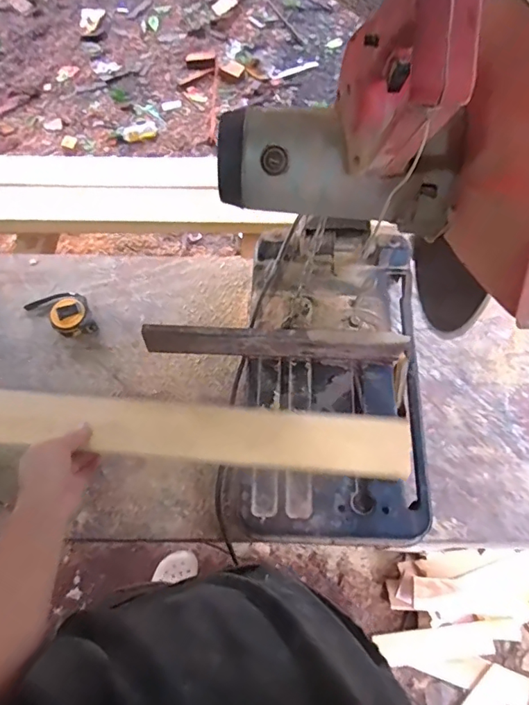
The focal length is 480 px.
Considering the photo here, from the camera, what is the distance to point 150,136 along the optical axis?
2.067 metres

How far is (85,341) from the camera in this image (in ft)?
2.473

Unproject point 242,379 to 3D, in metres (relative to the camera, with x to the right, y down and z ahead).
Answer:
(-0.031, 0.039, 0.688)

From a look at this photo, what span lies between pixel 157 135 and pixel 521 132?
1.975 m

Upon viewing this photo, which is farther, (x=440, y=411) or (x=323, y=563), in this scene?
(x=323, y=563)

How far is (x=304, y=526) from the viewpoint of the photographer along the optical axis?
601 mm

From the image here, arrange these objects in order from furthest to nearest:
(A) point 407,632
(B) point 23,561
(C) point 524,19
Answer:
1. (A) point 407,632
2. (B) point 23,561
3. (C) point 524,19

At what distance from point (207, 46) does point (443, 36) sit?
237.0 cm

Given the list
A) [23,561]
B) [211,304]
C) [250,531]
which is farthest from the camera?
[211,304]

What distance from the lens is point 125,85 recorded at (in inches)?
86.17

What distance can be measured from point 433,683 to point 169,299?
1.138 meters

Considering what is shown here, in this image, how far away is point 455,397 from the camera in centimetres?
73.9

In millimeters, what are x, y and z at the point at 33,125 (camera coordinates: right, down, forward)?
(-984, -966, 2059)

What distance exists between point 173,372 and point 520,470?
0.530 m

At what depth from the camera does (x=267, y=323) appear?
2.375 ft

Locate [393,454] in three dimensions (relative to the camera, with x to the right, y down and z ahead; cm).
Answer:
(16.1, 12.7, 60.1)

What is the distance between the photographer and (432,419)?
72.6cm

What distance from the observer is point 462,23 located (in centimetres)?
25.9

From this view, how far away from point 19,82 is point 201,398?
2.159 metres

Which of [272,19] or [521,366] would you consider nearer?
[521,366]

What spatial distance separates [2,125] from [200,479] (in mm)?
2033

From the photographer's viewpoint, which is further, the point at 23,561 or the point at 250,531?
the point at 250,531

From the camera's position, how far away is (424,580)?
120.5 cm
